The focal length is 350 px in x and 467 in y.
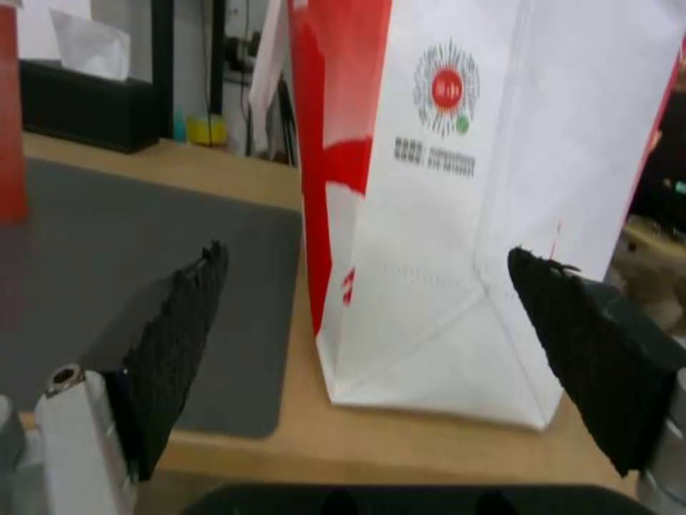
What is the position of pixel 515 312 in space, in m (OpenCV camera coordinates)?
(0.128, 0.031, 0.260)

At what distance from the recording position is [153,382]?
0.271ft

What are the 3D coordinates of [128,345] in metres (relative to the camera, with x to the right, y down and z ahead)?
(-0.048, 0.015, 0.077)

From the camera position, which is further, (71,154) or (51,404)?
(71,154)

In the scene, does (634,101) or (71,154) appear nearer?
(634,101)

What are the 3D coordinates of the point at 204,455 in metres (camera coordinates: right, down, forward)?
(-0.096, 0.103, 0.237)

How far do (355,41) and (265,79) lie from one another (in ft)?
0.334

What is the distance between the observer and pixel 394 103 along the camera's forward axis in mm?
231

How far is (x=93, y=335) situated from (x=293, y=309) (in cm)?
18.1

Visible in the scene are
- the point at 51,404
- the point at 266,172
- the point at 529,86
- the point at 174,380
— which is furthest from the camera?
the point at 266,172

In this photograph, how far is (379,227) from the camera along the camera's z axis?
24.9 centimetres

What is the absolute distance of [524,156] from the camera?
0.773 ft

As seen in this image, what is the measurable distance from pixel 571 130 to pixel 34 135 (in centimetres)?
81.2

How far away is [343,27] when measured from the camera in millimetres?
246

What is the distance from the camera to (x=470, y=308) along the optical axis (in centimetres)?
25.9

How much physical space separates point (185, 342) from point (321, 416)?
0.194 m

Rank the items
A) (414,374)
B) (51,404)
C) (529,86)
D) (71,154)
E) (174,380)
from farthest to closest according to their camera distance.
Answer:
(71,154) → (414,374) → (529,86) → (174,380) → (51,404)

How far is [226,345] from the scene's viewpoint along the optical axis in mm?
319

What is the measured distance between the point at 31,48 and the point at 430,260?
94.8cm

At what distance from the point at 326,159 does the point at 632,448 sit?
0.224m

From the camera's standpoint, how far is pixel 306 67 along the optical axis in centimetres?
28.4

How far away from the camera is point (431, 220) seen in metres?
0.246

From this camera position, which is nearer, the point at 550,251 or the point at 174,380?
the point at 174,380
